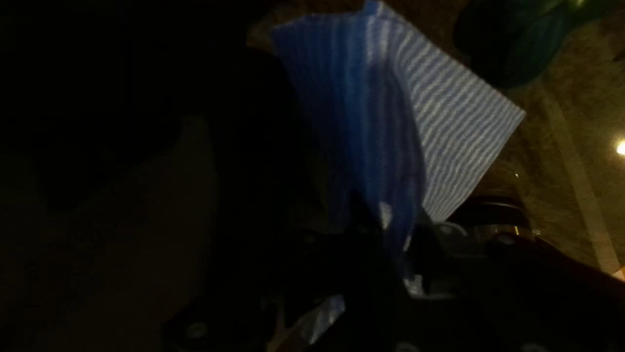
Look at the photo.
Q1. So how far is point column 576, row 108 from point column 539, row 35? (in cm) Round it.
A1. 34

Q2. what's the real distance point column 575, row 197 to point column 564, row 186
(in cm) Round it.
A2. 5

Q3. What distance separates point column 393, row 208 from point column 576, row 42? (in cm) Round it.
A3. 36

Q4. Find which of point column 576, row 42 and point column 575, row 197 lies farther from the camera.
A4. point column 575, row 197

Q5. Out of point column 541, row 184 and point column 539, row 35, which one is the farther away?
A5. point column 541, row 184

